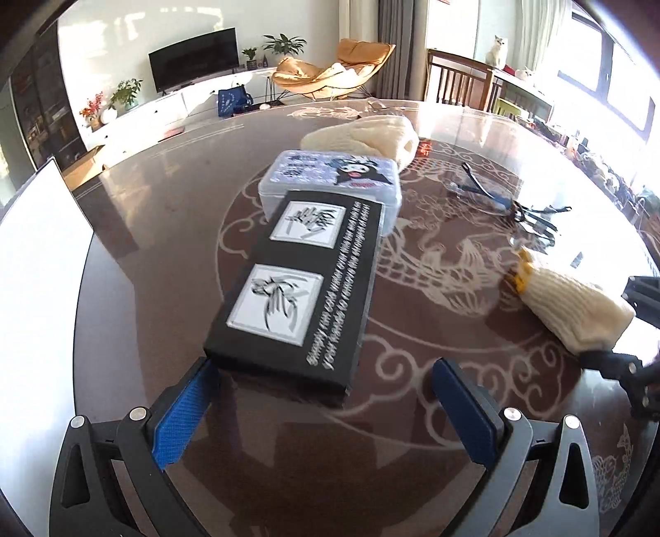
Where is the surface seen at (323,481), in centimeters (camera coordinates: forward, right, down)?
(9.1, 0.0, 8.8)

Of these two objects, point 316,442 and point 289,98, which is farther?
point 289,98

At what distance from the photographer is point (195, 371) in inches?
3.83

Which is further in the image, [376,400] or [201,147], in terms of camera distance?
[201,147]

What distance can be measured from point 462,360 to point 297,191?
138 mm

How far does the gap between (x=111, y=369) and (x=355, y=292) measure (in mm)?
159

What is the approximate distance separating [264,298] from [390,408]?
0.259ft

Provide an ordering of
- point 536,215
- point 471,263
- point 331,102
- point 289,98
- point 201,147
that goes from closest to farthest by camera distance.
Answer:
1. point 471,263
2. point 536,215
3. point 201,147
4. point 331,102
5. point 289,98

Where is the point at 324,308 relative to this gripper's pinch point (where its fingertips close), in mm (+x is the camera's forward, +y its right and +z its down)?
(-28, 1, -26)

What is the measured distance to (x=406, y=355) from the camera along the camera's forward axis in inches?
4.97

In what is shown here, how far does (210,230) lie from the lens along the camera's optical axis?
0.184 meters

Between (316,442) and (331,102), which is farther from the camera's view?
(331,102)

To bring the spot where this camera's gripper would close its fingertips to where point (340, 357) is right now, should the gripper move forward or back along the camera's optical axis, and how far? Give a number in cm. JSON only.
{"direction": "back", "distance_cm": 3.9}

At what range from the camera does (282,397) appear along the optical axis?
11.5 cm

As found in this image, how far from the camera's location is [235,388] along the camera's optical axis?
0.383ft

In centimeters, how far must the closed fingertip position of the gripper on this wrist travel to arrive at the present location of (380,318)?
3.8

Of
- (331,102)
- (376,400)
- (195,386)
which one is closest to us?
(195,386)

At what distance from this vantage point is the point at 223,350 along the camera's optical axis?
94 mm

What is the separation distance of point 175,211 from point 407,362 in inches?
8.91

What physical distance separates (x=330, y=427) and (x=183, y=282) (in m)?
0.129

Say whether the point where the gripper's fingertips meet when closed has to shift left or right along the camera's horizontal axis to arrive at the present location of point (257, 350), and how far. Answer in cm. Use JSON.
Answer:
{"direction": "left", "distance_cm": 2.5}

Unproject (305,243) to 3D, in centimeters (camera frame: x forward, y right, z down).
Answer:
(12.3, -0.8, -2.1)

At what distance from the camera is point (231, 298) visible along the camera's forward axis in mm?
107

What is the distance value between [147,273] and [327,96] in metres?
1.826

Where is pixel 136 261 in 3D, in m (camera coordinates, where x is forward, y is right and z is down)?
(0.169, -0.153, -0.021)

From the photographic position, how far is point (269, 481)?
0.091 metres

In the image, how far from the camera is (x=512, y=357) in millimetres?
120
